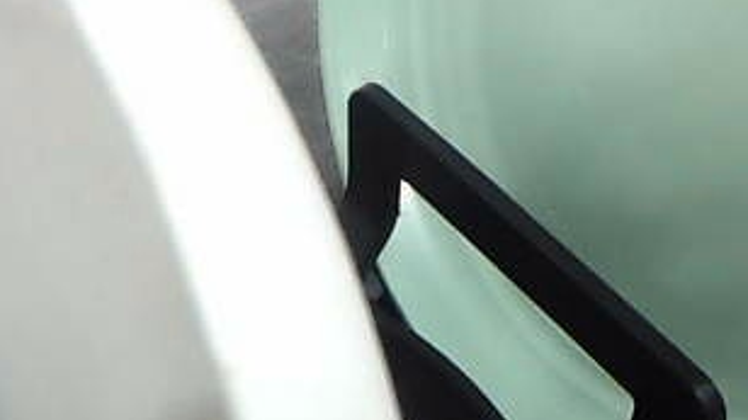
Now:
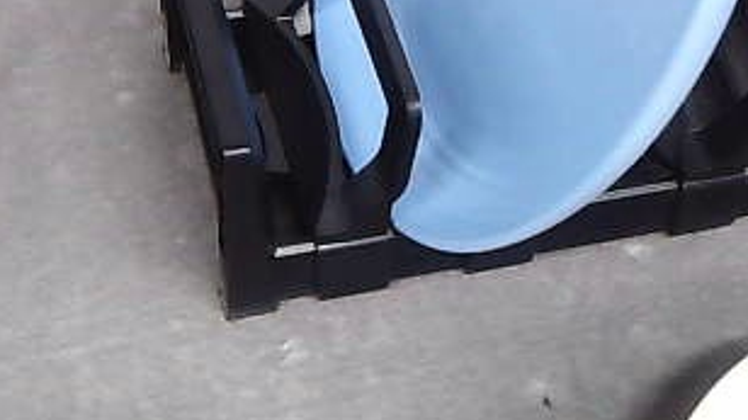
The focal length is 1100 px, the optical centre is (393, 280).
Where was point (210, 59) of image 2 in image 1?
out of view
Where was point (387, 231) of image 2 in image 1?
out of view
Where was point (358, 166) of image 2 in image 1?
out of view
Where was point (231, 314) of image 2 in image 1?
out of view
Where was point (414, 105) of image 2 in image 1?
out of view
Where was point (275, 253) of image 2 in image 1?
out of view
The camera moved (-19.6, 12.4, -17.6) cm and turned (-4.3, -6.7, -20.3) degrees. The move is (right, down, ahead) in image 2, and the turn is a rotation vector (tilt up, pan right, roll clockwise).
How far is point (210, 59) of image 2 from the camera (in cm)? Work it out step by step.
Same point in image 1: out of view, so can't triangulate
Estimated depth ≈ 30.3 cm
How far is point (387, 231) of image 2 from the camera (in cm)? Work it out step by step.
Same point in image 1: out of view, so can't triangulate
Estimated depth ≈ 34.3 cm
